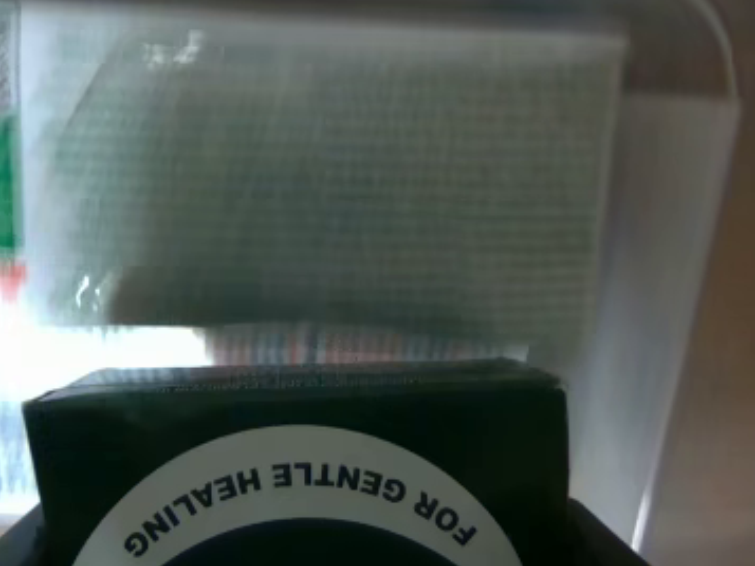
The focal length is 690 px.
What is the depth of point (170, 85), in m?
0.148
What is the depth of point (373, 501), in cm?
7.1
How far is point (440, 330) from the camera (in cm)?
16.8
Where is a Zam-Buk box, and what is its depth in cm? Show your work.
Position in the image: (307, 499)
Endpoints: (45, 534), (565, 524)
Span in pixels = sqrt((565 - 45)^2 + (534 - 524)^2) = 520 px
Real span ≈ 5.6 cm
Distance = focal length * real span / span in pixels = 690 * 5.6 / 520 = 7.4 cm
